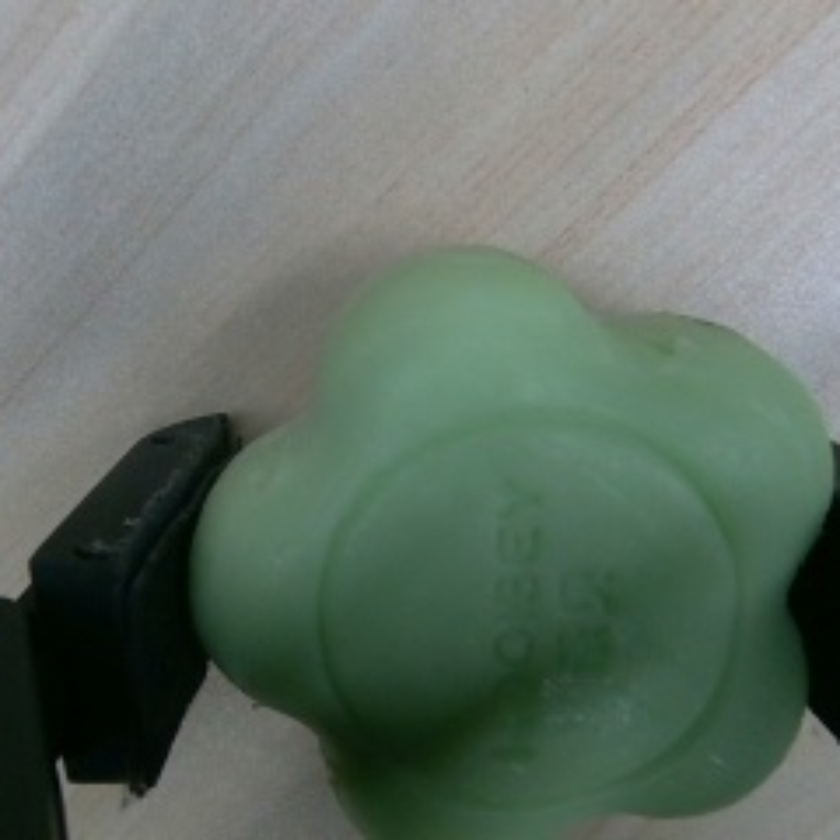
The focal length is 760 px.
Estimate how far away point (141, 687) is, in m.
0.068
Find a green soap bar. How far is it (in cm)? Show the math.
Pixel: (502, 544)
Opposite edges: (205, 514), (785, 587)
Size in the image = √((785 − 205)² + (587 − 514)²) = 585 px
True size ≈ 5.5 cm
Distance = focal length × true size ÷ size in the image = 760 × 5.5 ÷ 585 = 7.1 cm
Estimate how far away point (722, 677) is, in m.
0.071
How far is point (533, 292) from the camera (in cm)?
6.6
